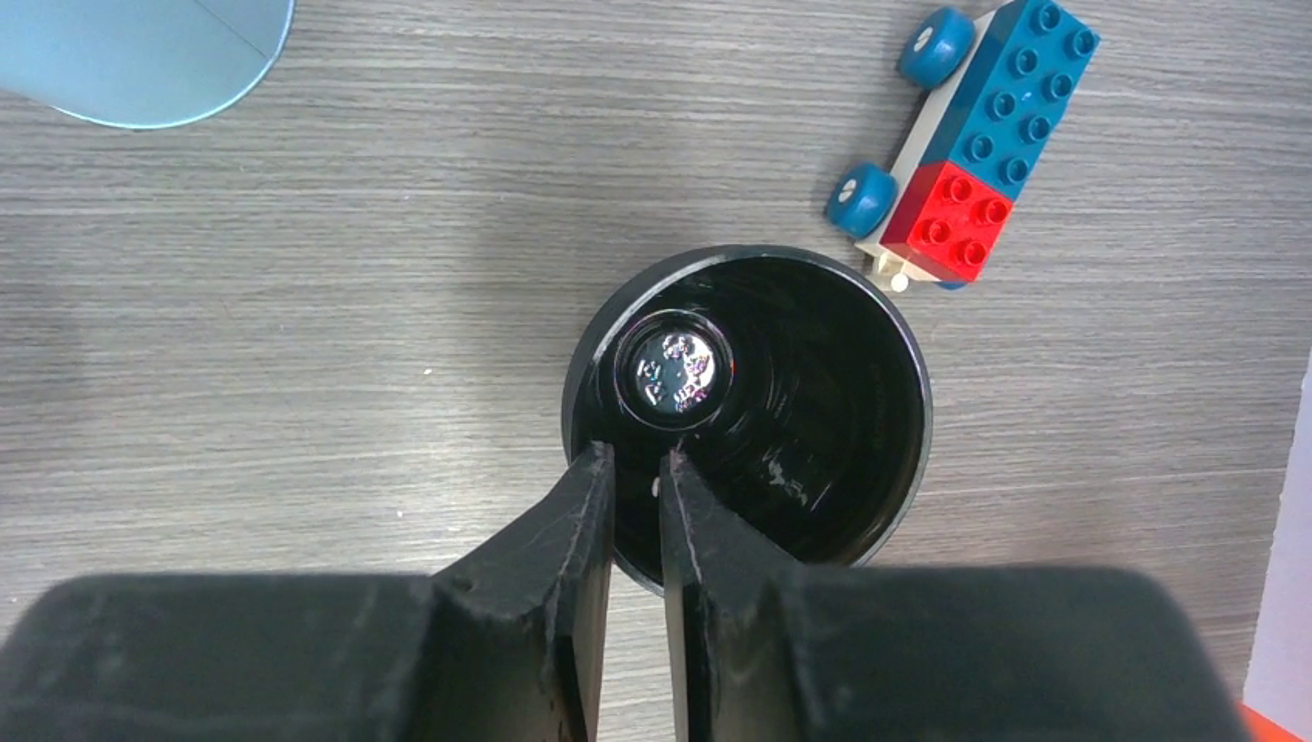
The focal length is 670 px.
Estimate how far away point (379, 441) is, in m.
0.25
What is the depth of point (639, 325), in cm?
21.1
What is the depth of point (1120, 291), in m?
0.30
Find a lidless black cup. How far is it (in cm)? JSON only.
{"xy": [749, 364], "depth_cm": 21.4}
